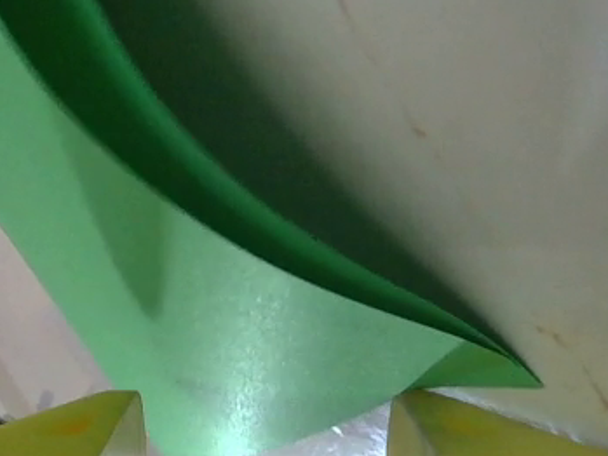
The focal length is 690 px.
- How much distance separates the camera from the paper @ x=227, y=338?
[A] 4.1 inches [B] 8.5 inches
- A
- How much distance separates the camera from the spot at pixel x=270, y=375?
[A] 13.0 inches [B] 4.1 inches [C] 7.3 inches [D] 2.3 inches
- B
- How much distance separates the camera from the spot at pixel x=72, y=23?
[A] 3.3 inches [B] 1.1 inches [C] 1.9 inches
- A
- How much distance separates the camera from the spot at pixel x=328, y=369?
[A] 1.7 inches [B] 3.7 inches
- B
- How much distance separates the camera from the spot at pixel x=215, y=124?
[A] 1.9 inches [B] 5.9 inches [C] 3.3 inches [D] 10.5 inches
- C
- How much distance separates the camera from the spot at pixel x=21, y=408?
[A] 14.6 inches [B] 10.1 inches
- A
